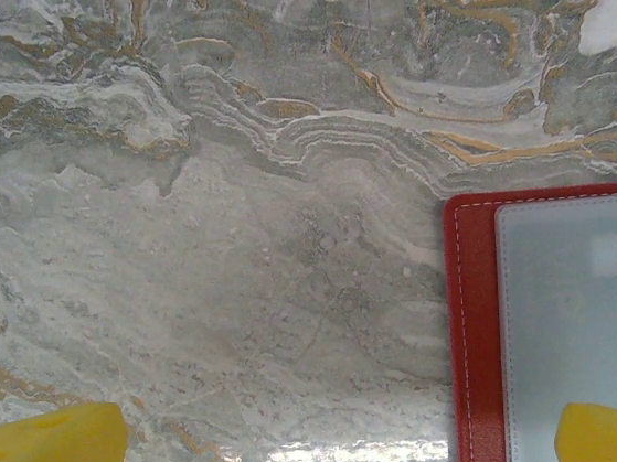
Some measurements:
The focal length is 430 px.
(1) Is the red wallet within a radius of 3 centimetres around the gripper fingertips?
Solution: Nope.
